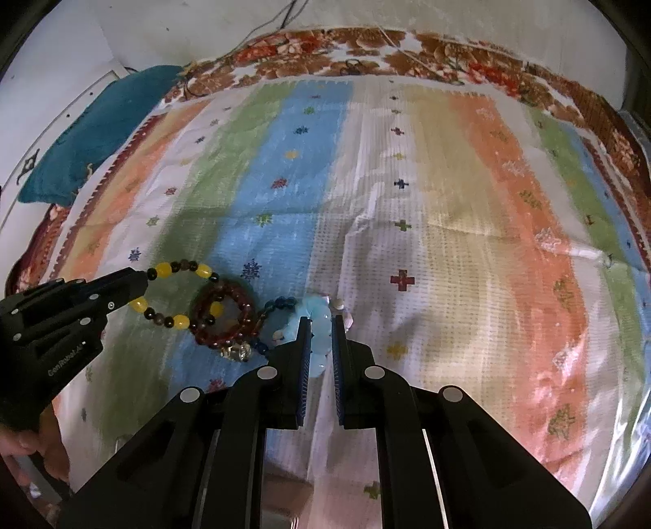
**I want to know how far the surface at (178, 234) is from the camera. I need it in centimetres. No need to be exact.**
28 centimetres

**Give me the range from the camera to the surface at (337, 150). I need it in centimetres. No need to be exact.**
30 centimetres

**I want to know how far the surface at (432, 355) is from the surface at (476, 191). I need it in centimetres. No need to be exact.**
19 centimetres

